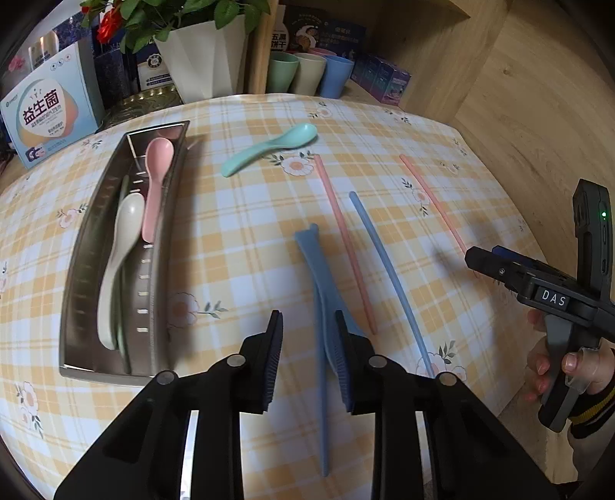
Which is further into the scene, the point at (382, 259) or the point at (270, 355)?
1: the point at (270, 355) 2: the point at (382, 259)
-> 2
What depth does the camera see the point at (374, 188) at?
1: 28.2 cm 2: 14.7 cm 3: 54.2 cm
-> 1
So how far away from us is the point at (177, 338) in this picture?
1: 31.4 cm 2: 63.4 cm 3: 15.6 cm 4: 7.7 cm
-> 3
